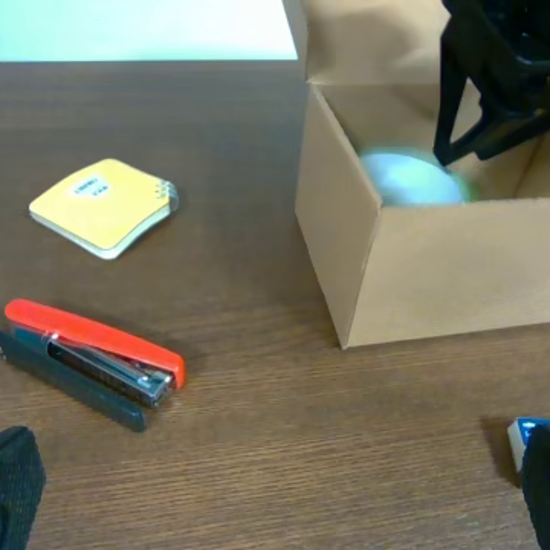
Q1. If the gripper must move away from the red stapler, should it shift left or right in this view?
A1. right

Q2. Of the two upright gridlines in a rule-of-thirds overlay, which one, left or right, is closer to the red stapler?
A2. left

